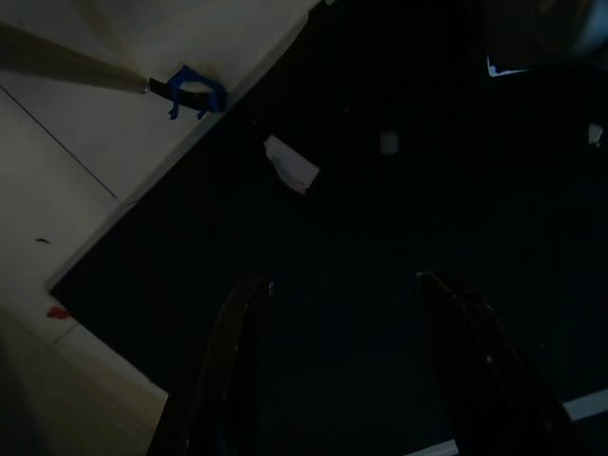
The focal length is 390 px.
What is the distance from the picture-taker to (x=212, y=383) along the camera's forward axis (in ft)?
0.218

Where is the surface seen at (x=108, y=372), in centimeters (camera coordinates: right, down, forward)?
(-38.6, 28.5, 75.2)

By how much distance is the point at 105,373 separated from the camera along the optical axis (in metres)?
0.755

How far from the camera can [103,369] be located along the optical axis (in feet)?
2.455

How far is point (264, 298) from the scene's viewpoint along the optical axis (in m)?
0.095

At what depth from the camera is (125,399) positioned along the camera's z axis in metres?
0.784

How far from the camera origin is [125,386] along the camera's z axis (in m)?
0.764

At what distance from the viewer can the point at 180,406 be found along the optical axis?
6.4 centimetres

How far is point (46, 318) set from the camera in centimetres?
69.9

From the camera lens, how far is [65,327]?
2.309 feet

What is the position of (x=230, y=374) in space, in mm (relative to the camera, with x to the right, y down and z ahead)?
(-13, 26, 68)
